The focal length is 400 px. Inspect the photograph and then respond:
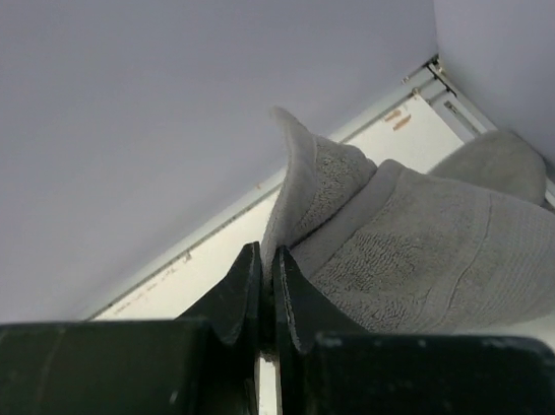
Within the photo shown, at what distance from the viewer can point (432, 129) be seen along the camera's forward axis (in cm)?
56.8

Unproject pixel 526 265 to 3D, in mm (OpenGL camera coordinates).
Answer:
(129, -30, -207)

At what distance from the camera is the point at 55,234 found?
1.830 feet

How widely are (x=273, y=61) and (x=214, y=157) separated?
0.537ft

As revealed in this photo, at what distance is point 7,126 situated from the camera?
0.401m

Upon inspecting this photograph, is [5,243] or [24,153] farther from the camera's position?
[5,243]

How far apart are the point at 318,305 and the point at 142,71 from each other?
0.400 meters

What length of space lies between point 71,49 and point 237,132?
235 mm

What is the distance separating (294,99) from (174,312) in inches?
15.14

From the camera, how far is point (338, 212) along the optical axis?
168 mm

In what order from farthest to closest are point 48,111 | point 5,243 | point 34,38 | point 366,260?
point 5,243, point 48,111, point 34,38, point 366,260

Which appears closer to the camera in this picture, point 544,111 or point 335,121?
point 544,111

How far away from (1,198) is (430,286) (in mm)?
494

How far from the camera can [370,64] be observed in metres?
0.562

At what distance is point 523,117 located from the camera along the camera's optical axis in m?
0.486

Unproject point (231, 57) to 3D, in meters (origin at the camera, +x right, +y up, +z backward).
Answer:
(-0.053, 0.171, -0.452)

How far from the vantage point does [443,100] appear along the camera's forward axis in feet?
1.949

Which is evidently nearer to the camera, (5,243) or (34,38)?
(34,38)

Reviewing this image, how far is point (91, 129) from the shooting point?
1.470 ft

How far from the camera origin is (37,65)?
36.7cm

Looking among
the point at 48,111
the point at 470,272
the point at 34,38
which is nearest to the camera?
the point at 470,272

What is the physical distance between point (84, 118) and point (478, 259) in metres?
0.409

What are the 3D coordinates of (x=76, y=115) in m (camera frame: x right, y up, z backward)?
(-0.217, 0.100, -0.425)
